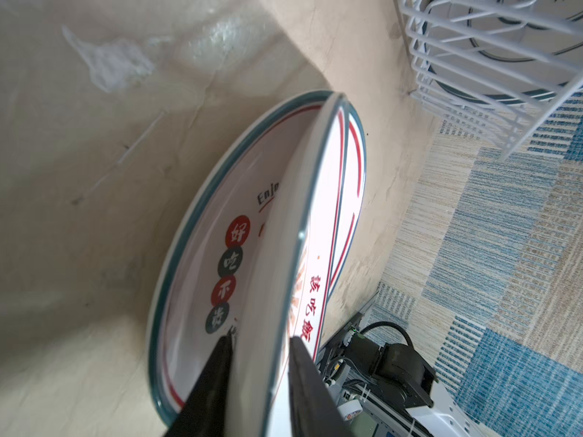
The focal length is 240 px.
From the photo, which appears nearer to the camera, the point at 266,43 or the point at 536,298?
the point at 266,43

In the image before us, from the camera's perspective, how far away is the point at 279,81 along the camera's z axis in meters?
0.121

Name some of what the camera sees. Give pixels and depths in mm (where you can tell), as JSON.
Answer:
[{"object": "dish rack", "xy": [421, 71], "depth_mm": 271}, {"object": "bottom round plate", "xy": [190, 272]}]

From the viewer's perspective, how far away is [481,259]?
68.1 centimetres

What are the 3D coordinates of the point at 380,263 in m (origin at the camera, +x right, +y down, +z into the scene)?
(0.215, 0.103, 0.635)

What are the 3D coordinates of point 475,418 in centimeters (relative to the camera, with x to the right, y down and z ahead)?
(45.7, 47.3, 68.7)

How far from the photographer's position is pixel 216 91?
94mm

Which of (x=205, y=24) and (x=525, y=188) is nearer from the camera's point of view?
(x=205, y=24)

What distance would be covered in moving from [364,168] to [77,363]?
0.666 ft

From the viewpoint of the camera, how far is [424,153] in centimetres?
61.7

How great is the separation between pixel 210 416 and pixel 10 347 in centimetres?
6.4

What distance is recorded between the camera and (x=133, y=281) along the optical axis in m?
0.090

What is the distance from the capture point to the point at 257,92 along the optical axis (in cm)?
11.1

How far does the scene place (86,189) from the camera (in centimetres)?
6.7

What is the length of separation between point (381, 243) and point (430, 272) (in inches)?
11.52

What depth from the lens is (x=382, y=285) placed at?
0.796m

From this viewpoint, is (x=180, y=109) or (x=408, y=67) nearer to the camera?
(x=180, y=109)

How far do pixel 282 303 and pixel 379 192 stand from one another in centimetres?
33.9
